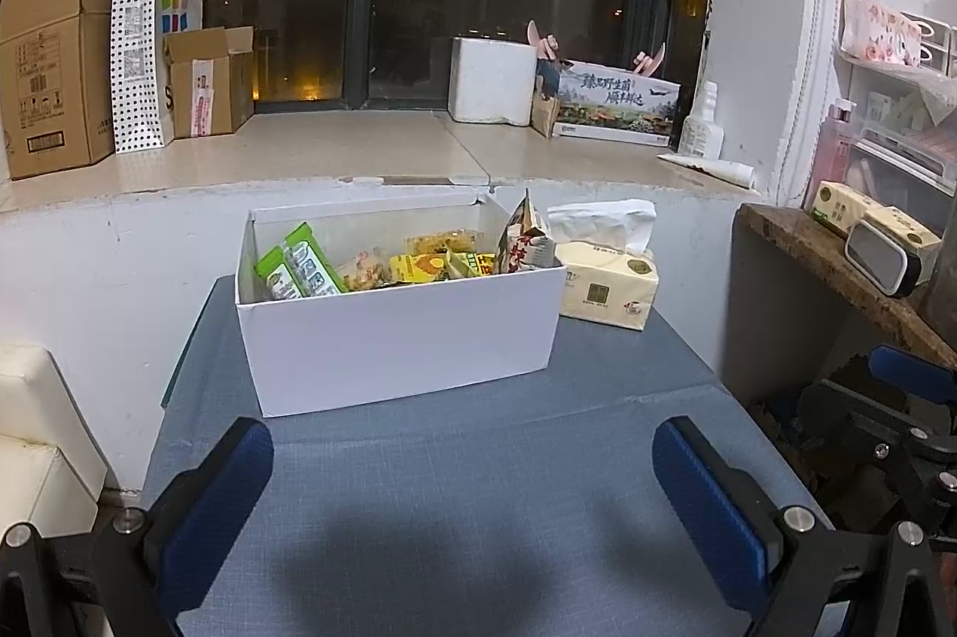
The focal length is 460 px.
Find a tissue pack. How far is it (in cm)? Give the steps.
Location: (610, 286)
Opposite edges: (597, 322), (610, 248)
Size in pixels = √((610 - 597)² + (322 - 248)²) = 75 px
Real size ≈ 9.0 cm
Distance = focal length · real size / size in pixels = 460 · 9.0 / 75 = 55.2 cm
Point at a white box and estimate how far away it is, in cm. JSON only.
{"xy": [359, 347], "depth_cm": 36.9}
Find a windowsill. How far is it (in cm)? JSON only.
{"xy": [392, 147], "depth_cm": 71.4}
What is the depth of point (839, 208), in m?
0.621
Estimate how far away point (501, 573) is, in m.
0.272
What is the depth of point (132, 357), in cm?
60.7
